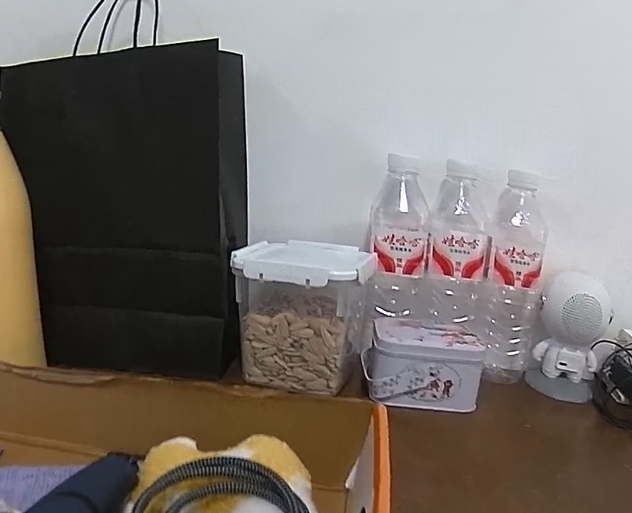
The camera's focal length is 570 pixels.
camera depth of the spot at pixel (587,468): 43.0 centimeters
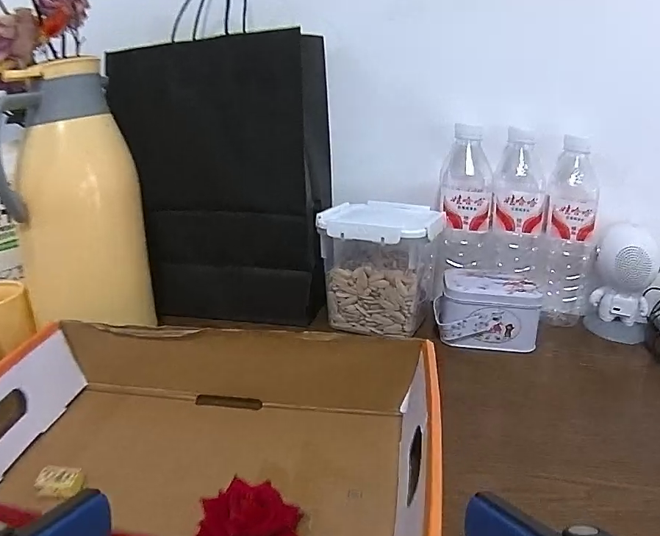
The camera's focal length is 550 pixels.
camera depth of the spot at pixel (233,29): 64.9 centimeters
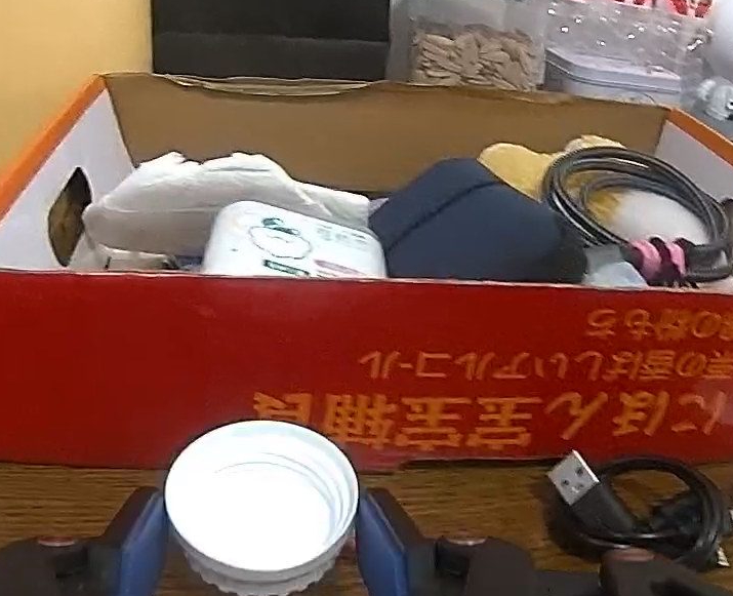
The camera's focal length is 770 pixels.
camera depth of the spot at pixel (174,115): 39.3 centimeters
